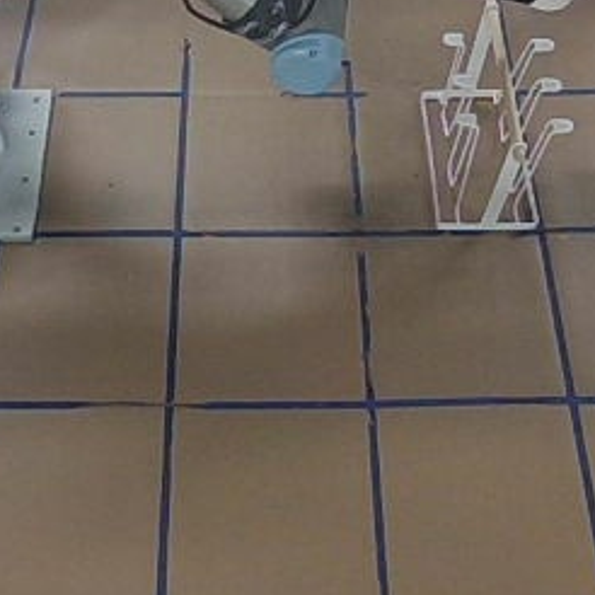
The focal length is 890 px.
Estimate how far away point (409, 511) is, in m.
1.00
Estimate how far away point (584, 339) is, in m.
1.10
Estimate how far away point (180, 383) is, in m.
1.08
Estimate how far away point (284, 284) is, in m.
1.14
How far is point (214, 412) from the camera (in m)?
1.06
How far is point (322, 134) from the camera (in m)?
1.26
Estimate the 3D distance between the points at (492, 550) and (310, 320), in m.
0.34
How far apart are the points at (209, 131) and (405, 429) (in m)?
0.50
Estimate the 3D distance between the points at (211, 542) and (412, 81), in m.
0.72
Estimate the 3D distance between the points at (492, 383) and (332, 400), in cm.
19.3
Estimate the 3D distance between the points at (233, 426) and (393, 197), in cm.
38.5
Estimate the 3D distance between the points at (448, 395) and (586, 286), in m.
0.24
